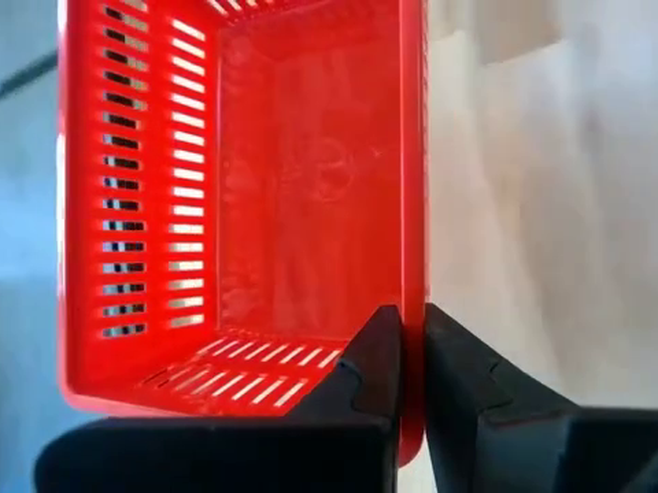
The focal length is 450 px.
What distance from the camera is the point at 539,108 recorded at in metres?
0.194

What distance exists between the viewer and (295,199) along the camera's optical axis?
7.39 inches

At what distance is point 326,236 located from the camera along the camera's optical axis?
0.593ft

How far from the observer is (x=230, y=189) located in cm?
20.2

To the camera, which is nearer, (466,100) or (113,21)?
(113,21)

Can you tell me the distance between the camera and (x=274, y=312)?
0.627 ft

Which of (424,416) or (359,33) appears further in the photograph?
(359,33)

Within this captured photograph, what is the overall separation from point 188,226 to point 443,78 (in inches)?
5.51

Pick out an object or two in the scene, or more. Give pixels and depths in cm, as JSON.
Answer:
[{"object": "red basket", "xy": [270, 178], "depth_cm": 19.3}]

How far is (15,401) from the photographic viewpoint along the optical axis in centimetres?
220.8

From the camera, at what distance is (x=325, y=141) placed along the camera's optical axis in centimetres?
18.2

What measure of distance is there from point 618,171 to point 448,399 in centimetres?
16.0

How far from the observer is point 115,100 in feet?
0.569

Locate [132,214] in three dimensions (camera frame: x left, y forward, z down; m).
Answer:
(0.074, 0.175, -0.012)

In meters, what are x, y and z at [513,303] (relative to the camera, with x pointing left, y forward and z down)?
(-0.087, 0.201, 0.027)

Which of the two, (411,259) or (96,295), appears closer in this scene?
(411,259)

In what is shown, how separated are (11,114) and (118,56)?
2.522 m

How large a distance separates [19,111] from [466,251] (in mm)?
2534
